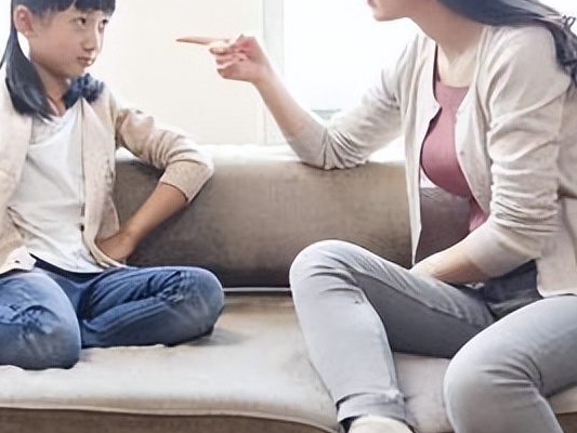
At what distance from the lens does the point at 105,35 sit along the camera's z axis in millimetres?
2518

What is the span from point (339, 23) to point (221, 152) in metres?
0.66

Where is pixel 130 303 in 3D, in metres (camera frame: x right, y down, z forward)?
(-0.25, 0.14, 1.83)

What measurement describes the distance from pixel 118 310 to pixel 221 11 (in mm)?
916

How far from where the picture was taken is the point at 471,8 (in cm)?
180

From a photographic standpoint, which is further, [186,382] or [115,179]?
[115,179]

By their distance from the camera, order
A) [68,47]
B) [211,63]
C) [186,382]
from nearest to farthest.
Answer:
[186,382] < [68,47] < [211,63]

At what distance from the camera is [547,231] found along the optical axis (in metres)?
1.71

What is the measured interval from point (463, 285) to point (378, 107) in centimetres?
40

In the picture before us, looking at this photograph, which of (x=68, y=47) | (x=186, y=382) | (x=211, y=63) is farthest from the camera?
(x=211, y=63)

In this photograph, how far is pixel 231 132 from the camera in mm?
2547

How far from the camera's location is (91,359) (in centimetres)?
171

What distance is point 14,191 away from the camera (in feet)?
6.48

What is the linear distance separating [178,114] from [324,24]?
428mm

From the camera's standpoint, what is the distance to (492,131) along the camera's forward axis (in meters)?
1.74

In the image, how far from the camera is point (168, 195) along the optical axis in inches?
80.3

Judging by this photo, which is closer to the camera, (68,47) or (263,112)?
(68,47)

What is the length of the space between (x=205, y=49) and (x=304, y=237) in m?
0.63

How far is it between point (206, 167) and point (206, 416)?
68 cm

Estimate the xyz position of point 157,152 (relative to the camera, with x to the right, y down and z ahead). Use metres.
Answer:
(-0.24, -0.12, 2.09)

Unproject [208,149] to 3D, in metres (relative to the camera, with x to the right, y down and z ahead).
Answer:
(-0.15, -0.13, 2.21)

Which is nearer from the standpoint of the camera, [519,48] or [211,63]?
[519,48]

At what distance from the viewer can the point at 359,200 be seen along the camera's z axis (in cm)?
209
